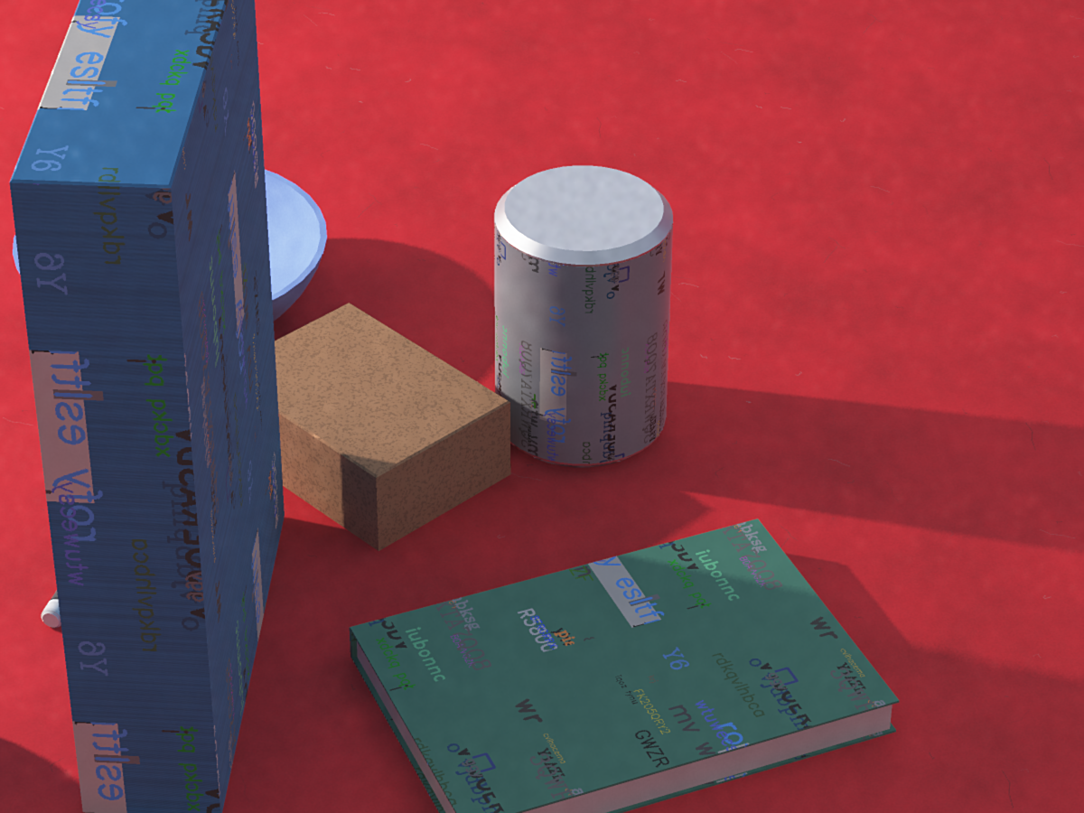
1. How far back from the lens is the book seen at (621, 679)? Answer in a sentence.
The camera is separated from the book seen at (621, 679) by 114.1 centimeters.
2. Checking: how far is the box seen at (382, 427) from my camera right now? Answer in a sentence.
The distance between the lens and the box seen at (382, 427) is 123.2 centimeters.
3. Which one is farther, camera-wise: the point at (635, 628) or the point at (29, 234)? Answer in a sentence.
From the camera's viewpoint, the farther of the point at (635, 628) and the point at (29, 234) is the point at (635, 628).
4. Let me know the depth of the can seen at (583, 313). Answer in a sentence.
The image puts the can seen at (583, 313) at a depth of 122.4 centimeters.
5. Could you estimate how far the point at (150, 811) is from the camera? Answer in a sentence.
The range from the camera to the point at (150, 811) is 110.1 centimeters.
6. How much more remote from the camera is the point at (788, 371) than the point at (898, 715)? Answer in a sentence.
Subtracting the depth of the point at (898, 715) from that of the point at (788, 371) gives 18.4 centimeters.
